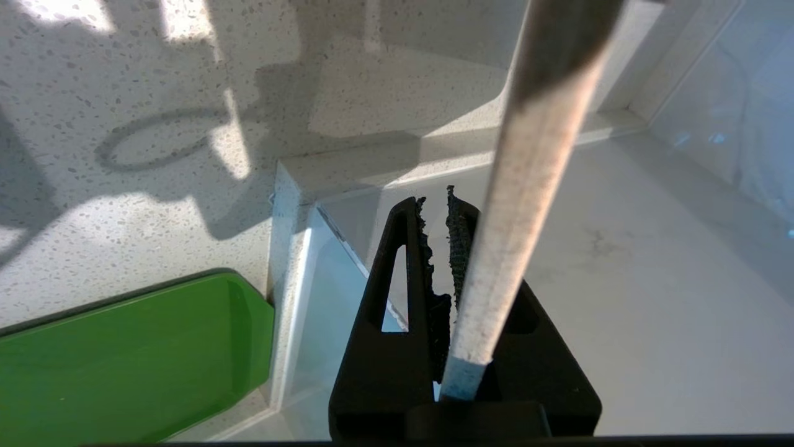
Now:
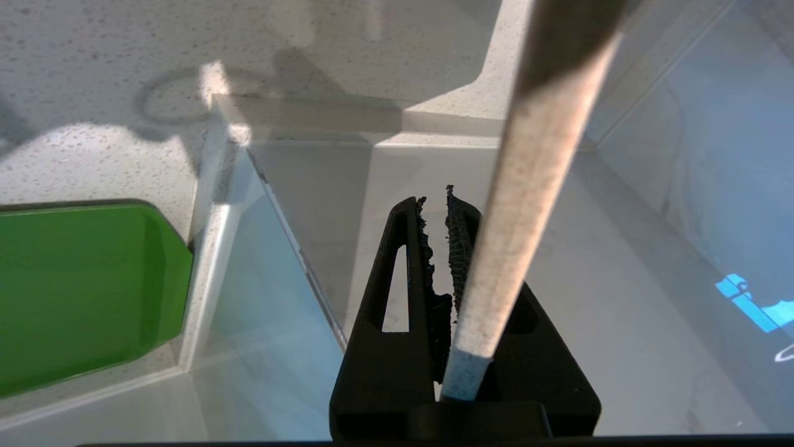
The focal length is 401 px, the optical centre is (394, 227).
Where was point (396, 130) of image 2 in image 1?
[451, 156]
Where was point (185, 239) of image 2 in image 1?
[263, 294]
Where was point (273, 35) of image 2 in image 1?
[326, 94]
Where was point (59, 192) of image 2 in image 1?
[154, 276]
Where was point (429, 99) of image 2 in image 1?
[472, 115]
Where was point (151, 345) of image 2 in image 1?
[243, 393]
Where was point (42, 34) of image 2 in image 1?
[131, 145]
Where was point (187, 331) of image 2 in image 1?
[275, 377]
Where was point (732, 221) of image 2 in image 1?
out of view
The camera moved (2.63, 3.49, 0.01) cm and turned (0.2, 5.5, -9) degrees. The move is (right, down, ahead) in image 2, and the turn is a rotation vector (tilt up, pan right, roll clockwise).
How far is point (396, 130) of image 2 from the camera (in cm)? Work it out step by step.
Match in image 1: (451, 156)
Lens distortion: small
With the camera's turn undone = (451, 156) rotated by (-0.2, -5.5, 9) degrees = (422, 165)
Shift in y = 165 - 130 = 35 px
Pixels from centre = 165 - 227 = -62 px
Depth = (focal length * move down - pixels from centre * move ahead) / shift = (401 * 3.49 - (-62) * 0.01) / 35 = (1399.49 - (-0.62)) / 35 = 1400.11 / 35 = 40.0 cm
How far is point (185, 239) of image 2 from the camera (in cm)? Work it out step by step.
Match in image 1: (263, 294)
Lens distortion: small
With the camera's turn undone = (263, 294) rotated by (-0.2, -5.5, 9) degrees = (209, 273)
Shift in y = 273 - 239 = 34 px
Pixels from centre = 273 - 227 = 46 px
Depth = (focal length * move down - pixels from centre * move ahead) / shift = (401 * 3.49 - 46 * 0.01) / 34 = (1399.49 - 0.46) / 34 = 1399.03 / 34 = 41.1 cm
